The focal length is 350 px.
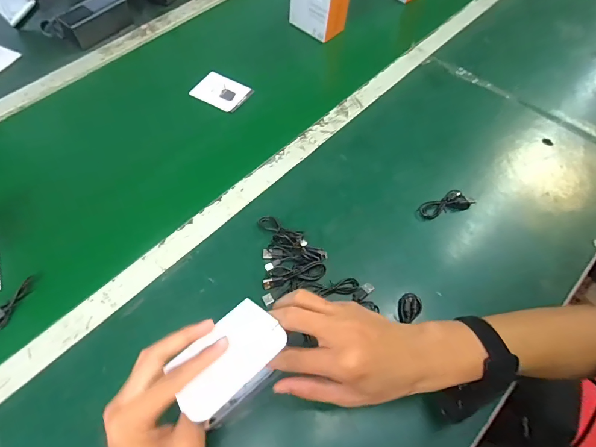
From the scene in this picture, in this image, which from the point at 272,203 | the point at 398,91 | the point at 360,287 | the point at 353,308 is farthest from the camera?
the point at 398,91

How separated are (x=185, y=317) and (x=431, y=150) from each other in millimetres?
465

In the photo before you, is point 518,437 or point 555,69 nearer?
point 518,437

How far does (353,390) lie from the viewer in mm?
284

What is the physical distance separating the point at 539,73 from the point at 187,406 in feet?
2.70

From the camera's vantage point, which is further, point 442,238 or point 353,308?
point 442,238

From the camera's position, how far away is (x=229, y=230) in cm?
47.8

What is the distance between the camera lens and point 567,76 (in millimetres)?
684

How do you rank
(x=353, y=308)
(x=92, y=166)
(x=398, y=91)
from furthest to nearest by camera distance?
(x=398, y=91)
(x=92, y=166)
(x=353, y=308)

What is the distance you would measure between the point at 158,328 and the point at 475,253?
0.43m

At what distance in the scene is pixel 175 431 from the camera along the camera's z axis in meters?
0.25

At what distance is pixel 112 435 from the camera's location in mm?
230

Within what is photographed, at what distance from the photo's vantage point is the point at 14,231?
0.47m

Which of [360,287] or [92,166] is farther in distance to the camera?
[92,166]

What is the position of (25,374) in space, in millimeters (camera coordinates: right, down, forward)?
(-317, 175, 365)

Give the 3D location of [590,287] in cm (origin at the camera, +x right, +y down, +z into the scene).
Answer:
(78.6, 17.7, 100.2)

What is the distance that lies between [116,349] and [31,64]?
0.59 meters

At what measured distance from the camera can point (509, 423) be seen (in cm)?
57.0

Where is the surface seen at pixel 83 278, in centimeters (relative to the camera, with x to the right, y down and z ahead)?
(-34.2, 8.8, 51.8)

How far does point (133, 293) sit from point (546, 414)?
2.075 feet

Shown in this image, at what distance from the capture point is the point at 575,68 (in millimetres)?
680

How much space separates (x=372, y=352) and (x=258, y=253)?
21.9cm

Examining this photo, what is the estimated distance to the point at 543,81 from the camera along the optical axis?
0.71 m
